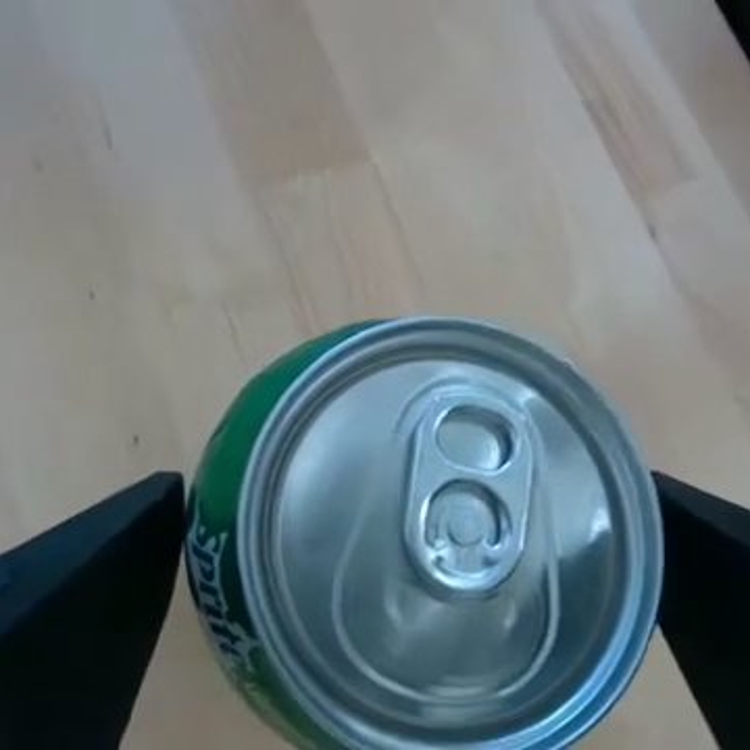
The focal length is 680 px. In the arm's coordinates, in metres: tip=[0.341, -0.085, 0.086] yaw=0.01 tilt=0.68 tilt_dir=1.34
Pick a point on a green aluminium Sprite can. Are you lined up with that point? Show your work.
Green aluminium Sprite can: pixel (426, 548)
Going straight down, the gripper lands at: (399, 499)
Offset right in the image ≈ -0.002 m
Offset up in the image ≈ -0.009 m
Image right, in the arm's axes = (cos(yaw), sin(yaw)) = (cos(0.01), sin(0.01)) = (1.000, 0.010)
Image up, in the arm's axes = (-sin(yaw), cos(yaw)) = (-0.010, 1.000)
Move = offset right × image right + offset up × image up = -0.002 × (1.000, 0.010) + (-0.009) × (-0.010, 1.000) = (-0.002, -0.009) m
Goal = tip + move = (0.341, -0.085) + (-0.002, -0.009) = (0.339, -0.094) m
Distance to move = √((-0.002)² + (-0.009)²) = 0.009 m
Lined up (within 0.02 m)? 0.009 < 0.02, so yes
